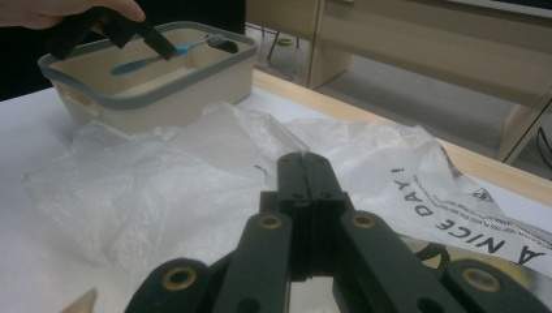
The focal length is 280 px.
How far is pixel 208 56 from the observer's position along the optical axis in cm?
54.9

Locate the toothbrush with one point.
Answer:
[156, 59]

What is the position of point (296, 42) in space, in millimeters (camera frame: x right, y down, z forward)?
(194, -1081, 2677)

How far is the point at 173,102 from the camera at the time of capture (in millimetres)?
360

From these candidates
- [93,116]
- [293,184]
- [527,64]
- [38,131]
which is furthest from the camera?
[527,64]

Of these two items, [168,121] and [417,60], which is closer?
[168,121]

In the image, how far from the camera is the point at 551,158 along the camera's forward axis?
1.557m

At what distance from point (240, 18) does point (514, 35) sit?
1.204 meters

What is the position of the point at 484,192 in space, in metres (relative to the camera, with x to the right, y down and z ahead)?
(0.204, 0.035, 0.274)

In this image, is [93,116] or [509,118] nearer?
[93,116]

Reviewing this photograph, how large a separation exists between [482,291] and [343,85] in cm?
220.7

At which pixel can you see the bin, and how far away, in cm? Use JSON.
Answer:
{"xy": [149, 91], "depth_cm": 32.0}

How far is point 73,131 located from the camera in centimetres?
40.4

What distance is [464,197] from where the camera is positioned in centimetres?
27.2

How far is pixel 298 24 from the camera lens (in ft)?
5.788

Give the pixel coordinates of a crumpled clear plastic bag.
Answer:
(162, 171)

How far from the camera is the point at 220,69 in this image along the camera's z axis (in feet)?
1.330

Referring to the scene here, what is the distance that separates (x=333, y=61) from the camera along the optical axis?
2.069m

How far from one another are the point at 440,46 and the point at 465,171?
127.0cm

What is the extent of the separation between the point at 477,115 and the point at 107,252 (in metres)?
2.295
